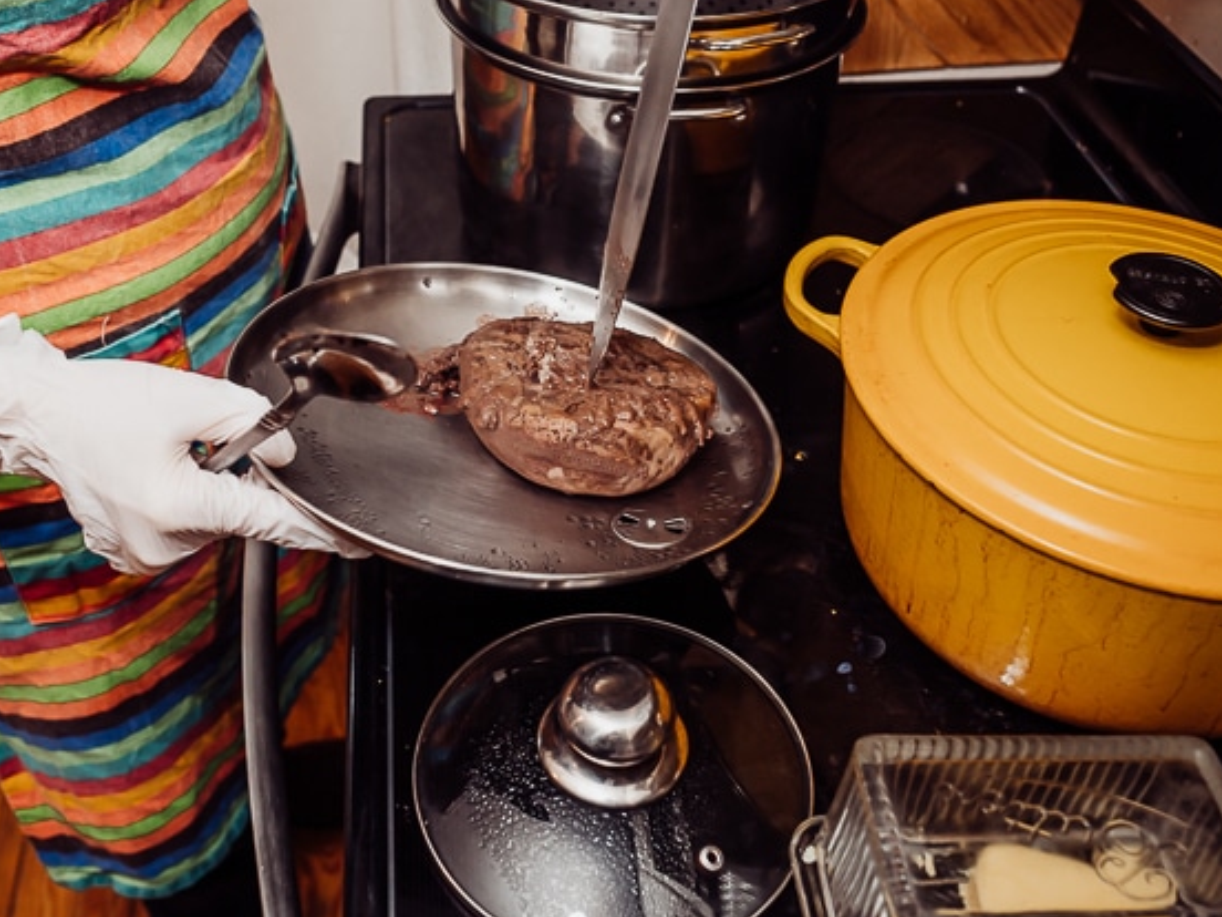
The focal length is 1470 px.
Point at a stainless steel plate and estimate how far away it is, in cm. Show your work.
Position in the image: (459, 477)
Edge pixels: (233, 366), (756, 517)
Size in pixels = √((756 − 233)² + (517 − 366)²) = 544 px
Physical size ≈ 24.5 cm
Depth = focal length × physical size ÷ size in pixels = 1470 × 24.5 ÷ 544 = 66.2 cm
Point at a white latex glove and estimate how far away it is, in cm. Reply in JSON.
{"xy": [109, 446], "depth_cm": 67.4}
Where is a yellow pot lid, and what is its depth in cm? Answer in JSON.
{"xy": [1158, 410], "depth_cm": 54.4}
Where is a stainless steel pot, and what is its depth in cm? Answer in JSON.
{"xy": [587, 60], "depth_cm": 73.5}
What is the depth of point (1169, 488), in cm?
52.1
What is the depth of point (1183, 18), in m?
0.851
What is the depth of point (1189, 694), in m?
0.554
